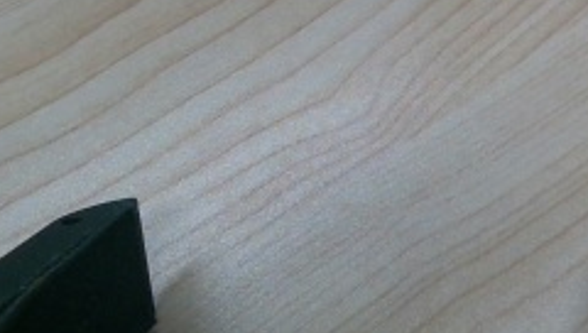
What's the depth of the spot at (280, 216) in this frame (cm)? 10.6 cm
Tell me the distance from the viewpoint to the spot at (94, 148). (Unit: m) 0.118 m
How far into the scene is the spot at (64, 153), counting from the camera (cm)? 11.9 cm
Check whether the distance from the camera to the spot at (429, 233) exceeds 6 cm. yes
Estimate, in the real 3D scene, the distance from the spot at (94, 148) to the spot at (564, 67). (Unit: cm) 10.4 cm
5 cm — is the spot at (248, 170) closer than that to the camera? no
